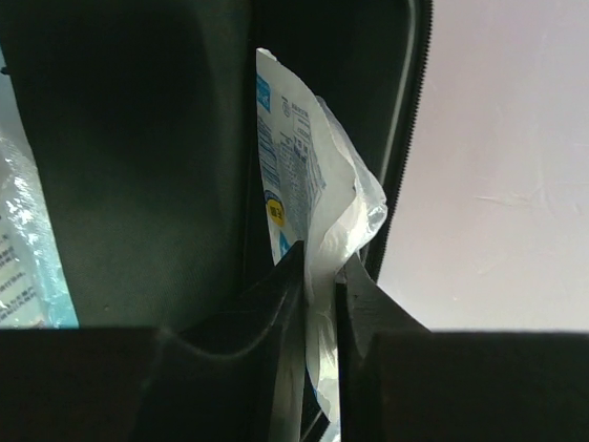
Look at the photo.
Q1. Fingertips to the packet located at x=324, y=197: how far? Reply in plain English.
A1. Measured from the fingertips, the packet located at x=324, y=197 is 1.5 in away.

